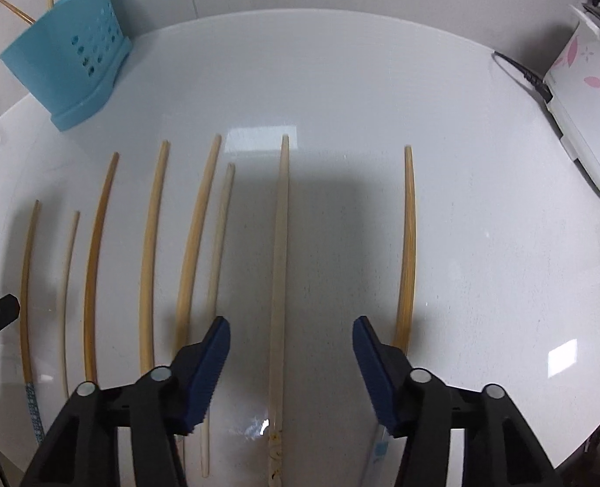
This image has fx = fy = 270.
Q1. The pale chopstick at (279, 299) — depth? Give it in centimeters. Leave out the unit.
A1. 14

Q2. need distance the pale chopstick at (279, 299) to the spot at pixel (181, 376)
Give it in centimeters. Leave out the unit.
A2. 7

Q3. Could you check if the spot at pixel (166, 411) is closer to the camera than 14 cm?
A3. yes

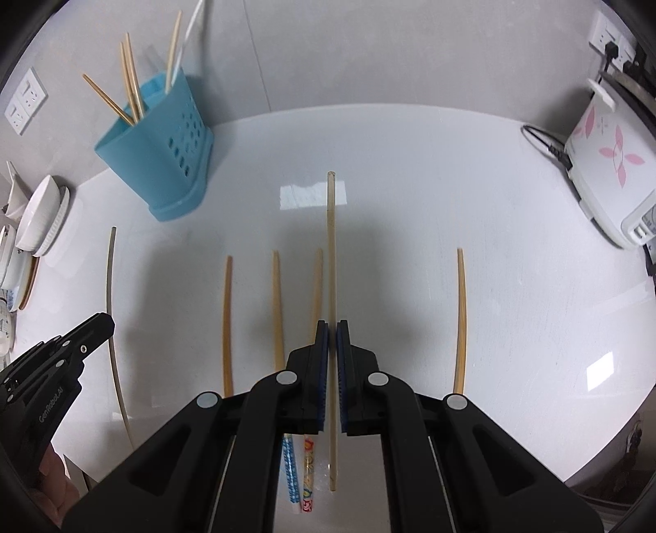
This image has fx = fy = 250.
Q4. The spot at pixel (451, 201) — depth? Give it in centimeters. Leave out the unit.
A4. 25

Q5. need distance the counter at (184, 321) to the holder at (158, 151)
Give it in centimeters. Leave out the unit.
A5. 17

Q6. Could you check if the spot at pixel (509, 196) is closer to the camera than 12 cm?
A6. no

